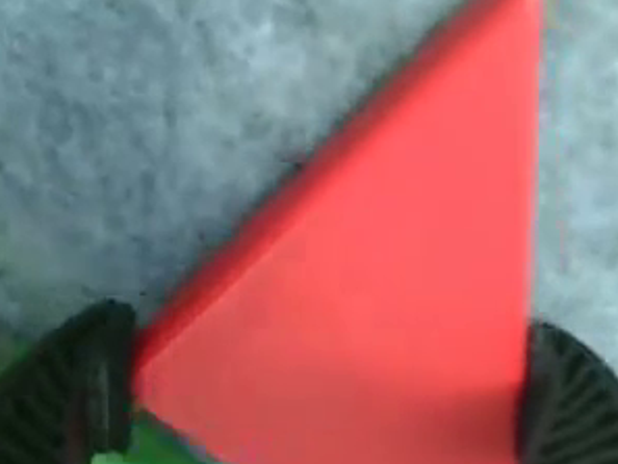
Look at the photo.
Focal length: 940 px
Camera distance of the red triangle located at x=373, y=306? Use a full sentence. The range from the camera to the red triangle located at x=373, y=306 is 0.106 meters.
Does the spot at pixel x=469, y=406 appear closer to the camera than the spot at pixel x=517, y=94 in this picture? No.
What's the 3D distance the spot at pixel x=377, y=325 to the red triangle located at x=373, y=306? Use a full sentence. A straight line from the spot at pixel x=377, y=325 to the red triangle located at x=373, y=306 would be 0.003 meters long.
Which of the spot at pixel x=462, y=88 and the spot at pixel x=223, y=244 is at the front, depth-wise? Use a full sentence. In the depth comparison of the spot at pixel x=462, y=88 and the spot at pixel x=223, y=244, the closer one is the spot at pixel x=462, y=88.
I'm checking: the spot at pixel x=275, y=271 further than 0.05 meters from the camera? Yes.
